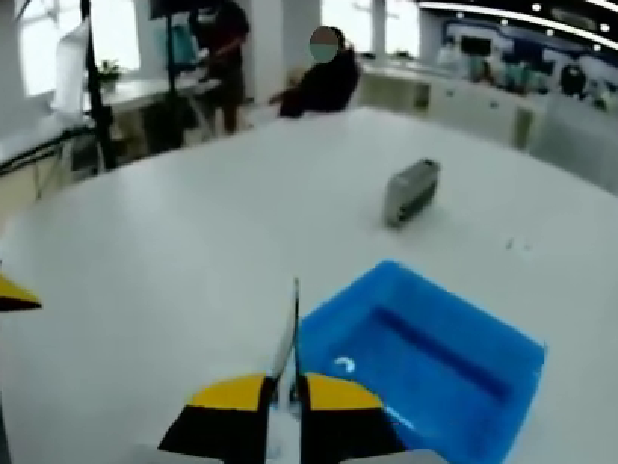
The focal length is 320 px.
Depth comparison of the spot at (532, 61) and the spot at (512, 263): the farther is the spot at (532, 61).
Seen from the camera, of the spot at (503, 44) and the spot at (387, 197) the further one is the spot at (503, 44).
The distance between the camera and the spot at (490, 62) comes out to 3.9 meters.
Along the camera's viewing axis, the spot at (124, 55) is 3.1 meters out.
